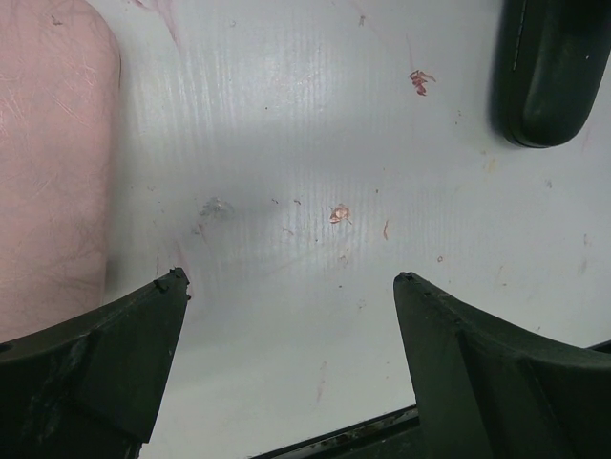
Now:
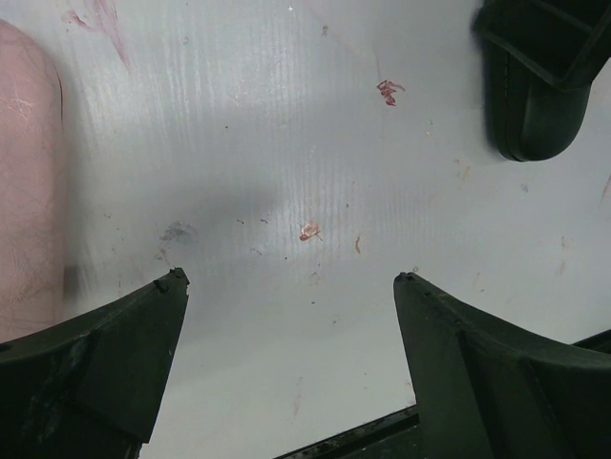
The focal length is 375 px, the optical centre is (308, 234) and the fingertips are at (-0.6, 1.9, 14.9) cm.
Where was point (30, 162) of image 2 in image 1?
[91, 126]
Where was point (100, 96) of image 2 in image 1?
[152, 72]
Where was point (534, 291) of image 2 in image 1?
[555, 288]
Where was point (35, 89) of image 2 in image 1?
[100, 57]
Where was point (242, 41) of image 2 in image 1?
[285, 26]
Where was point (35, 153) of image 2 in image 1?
[96, 117]
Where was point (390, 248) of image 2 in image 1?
[417, 235]
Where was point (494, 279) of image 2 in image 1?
[516, 274]
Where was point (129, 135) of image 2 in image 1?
[175, 111]
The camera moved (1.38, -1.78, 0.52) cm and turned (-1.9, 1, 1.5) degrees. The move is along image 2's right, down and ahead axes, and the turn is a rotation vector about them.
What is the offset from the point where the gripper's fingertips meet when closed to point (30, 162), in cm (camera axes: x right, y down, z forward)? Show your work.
In image 1: (91, 126)
Lens distortion: small
Corrected for the turn = (91, 126) rotated by (1.9, -1, -1.5) degrees = (77, 117)
Parallax in x = 77 - 30 = 47 px
Pixels from centre = 77 - 308 = -231 px
Depth = (focal length * move right - pixels from centre * move ahead) / parallax = (375 * 1.38 - (-231) * 0.52) / 47 = (517.5 - (-120.12)) / 47 = 637.62 / 47 = 13.6 cm
Right of the camera = (x - centre x) * depth / focal length = (30 - 308) * 13.6 / 375 = -10.1 cm
Down from the camera = (y - centre y) * depth / focal length = (162 - 234) * 13.6 / 375 = -2.6 cm
Offset = (right, down, depth) - fingertips = (-10.1, -2.6, 13.6) - (-0.6, 1.9, 14.9) = (-9.5, -4.5, -1.3) cm
Between the fingers? no
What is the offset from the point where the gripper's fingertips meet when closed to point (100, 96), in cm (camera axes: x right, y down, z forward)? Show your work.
In image 1: (152, 72)
Lens distortion: small
Corrected for the turn = (152, 72) rotated by (1.9, -1, -1.5) degrees = (137, 60)
Parallax in x = 137 - 100 = 37 px
Pixels from centre = 137 - 308 = -171 px
Depth = (focal length * move right - pixels from centre * move ahead) / parallax = (375 * 1.38 - (-171) * 0.52) / 37 = (517.5 - (-88.92)) / 37 = 606.42 / 37 = 16.4 cm
Right of the camera = (x - centre x) * depth / focal length = (100 - 308) * 16.4 / 375 = -9.1 cm
Down from the camera = (y - centre y) * depth / focal length = (96 - 234) * 16.4 / 375 = -6.0 cm
Offset = (right, down, depth) - fingertips = (-9.1, -6.0, 16.4) - (-0.6, 1.9, 14.9) = (-8.5, -7.9, 1.5) cm
Between the fingers? no
